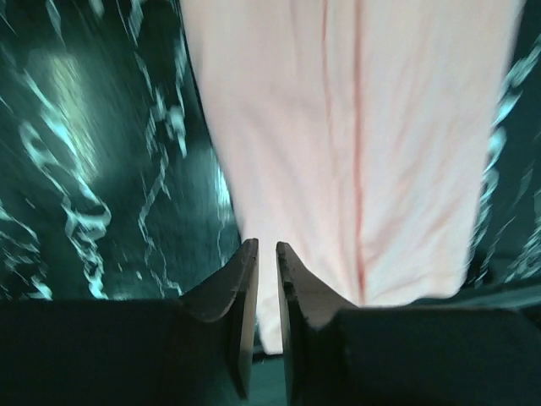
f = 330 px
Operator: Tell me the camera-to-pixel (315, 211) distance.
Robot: I'd say 0.258 m.
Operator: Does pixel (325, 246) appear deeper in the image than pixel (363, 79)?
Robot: yep
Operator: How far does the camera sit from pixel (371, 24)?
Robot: Somewhere near 0.205 m.
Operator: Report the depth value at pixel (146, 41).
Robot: Roughly 0.180 m.
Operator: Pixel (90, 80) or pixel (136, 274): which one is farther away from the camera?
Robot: Probably pixel (136, 274).
